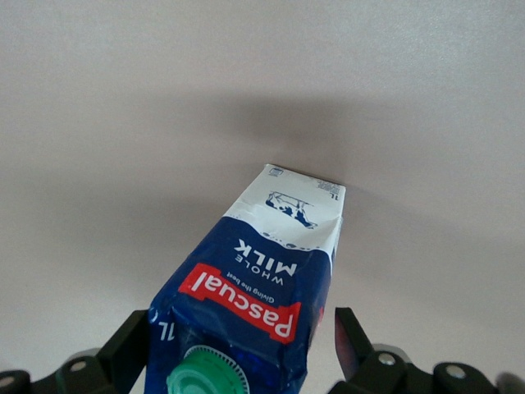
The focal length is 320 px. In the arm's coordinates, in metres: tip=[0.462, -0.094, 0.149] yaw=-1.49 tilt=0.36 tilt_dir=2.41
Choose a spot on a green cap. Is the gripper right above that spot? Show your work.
Green cap: at (205, 373)
Spot straight below the gripper: (292, 207)
Error right in the picture ≈ 0.000 m
Error up in the picture ≈ 0.010 m, ignoring height (the point only appears below the landing spot because of the viewpoint)
Picture right, in the arm's axes = (cos(yaw), sin(yaw)) = (cos(-1.49), sin(-1.49)) = (0.081, -0.997)
Picture up, in the arm's axes = (-sin(yaw), cos(yaw)) = (0.997, 0.081)
Move = error right * picture right + error up * picture up = 0.000 * (0.081, -0.997) + 0.010 * (0.997, 0.081) = (0.010, 0.001) m
Target = tip + move = (0.462, -0.094) + (0.010, 0.001) = (0.472, -0.093) m
Distance to move = sqrt(0.010^2 + 0.001^2) = 0.010 m
Lined up (within 0.02 m)? 0.010 < 0.02, so yes
